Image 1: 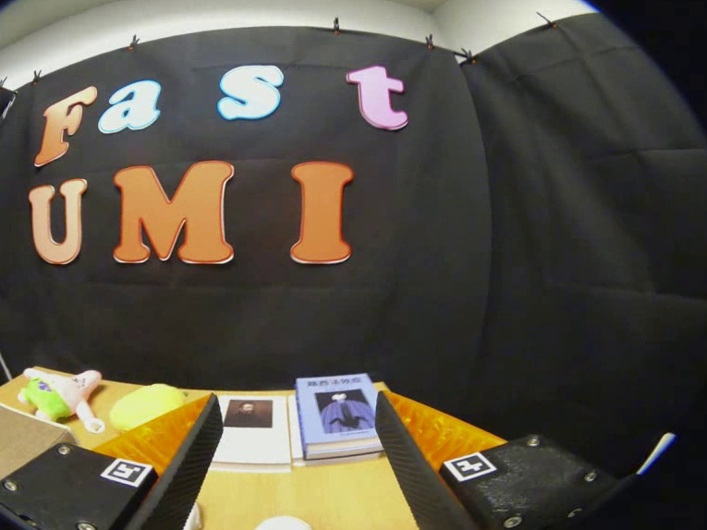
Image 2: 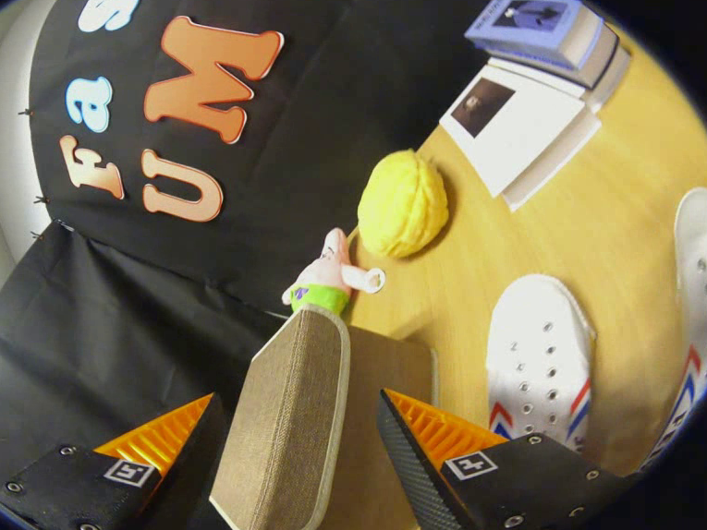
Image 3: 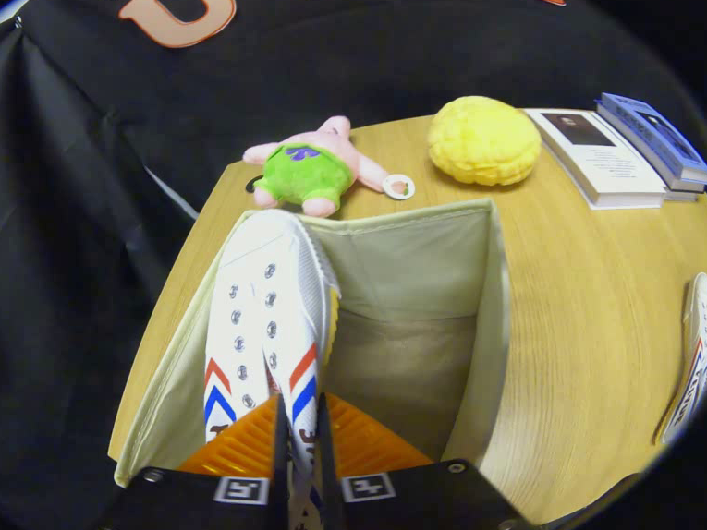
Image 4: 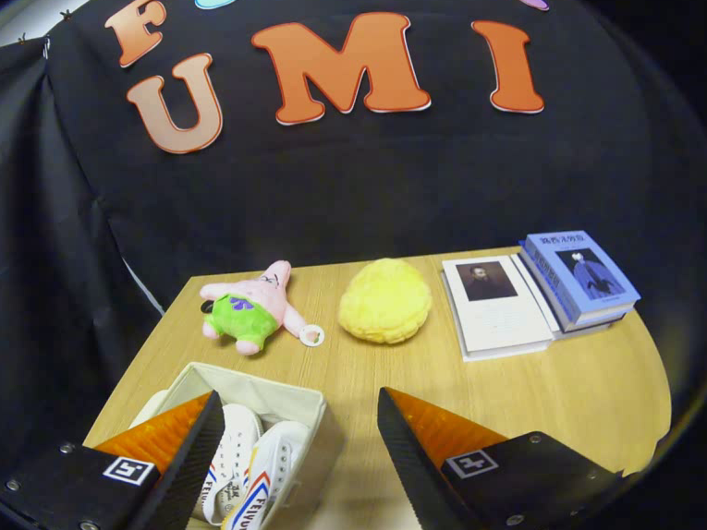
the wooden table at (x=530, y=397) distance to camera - 14 inches
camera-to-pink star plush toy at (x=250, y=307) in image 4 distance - 20 inches
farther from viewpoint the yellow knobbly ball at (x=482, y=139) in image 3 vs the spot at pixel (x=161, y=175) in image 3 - the spot at pixel (x=161, y=175) in image 3
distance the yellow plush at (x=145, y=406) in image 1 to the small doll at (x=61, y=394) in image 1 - 10 inches
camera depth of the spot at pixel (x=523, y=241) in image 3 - 13 inches
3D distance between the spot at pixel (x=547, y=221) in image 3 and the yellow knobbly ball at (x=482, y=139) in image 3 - 6 inches
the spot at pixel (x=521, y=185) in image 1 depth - 31 inches
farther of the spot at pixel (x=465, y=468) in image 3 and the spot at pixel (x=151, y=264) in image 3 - the spot at pixel (x=151, y=264) in image 3
